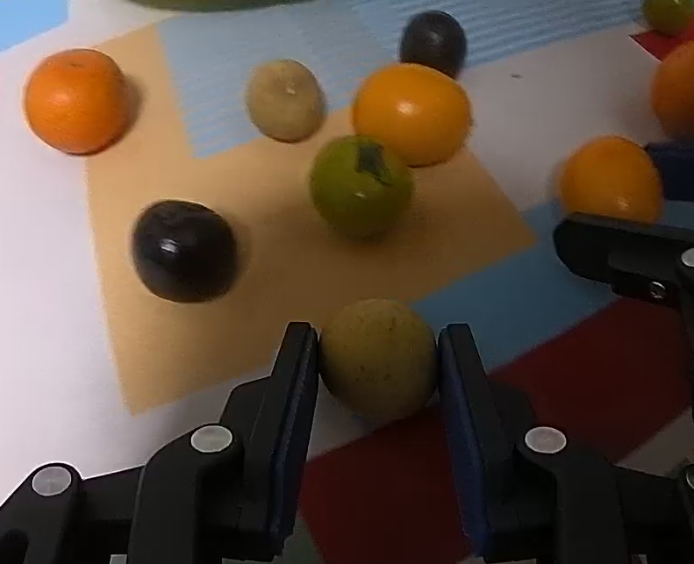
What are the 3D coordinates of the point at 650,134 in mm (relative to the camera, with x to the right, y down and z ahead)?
(113, -52, 173)

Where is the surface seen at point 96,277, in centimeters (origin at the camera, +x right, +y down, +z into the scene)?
(-7.7, 0.1, 15.5)

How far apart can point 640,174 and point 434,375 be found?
3.15 inches

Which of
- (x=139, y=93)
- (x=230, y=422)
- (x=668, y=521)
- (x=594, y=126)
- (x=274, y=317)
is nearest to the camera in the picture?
(x=668, y=521)

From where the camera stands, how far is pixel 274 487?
0.252 feet

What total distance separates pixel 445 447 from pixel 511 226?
0.228 ft

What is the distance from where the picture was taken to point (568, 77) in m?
0.190

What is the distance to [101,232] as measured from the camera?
0.163 meters

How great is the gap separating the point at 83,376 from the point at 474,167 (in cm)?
13.6

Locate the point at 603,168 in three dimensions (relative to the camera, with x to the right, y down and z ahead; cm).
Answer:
(7.0, -2.9, 13.3)

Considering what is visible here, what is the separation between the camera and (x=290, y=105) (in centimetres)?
16.3

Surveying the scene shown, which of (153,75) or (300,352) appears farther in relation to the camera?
(153,75)

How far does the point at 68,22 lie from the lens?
23.4cm

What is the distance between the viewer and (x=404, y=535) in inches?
4.58

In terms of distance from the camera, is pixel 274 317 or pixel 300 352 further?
pixel 274 317

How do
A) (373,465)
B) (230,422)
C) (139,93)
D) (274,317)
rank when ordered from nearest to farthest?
(230,422)
(373,465)
(274,317)
(139,93)

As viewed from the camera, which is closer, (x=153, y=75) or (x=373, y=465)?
(x=373, y=465)

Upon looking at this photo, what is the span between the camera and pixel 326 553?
115 mm

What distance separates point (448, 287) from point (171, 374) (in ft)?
0.260

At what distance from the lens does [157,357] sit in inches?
5.57

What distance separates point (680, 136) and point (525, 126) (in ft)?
0.193

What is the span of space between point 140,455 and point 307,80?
12.4 centimetres

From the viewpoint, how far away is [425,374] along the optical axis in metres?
0.114
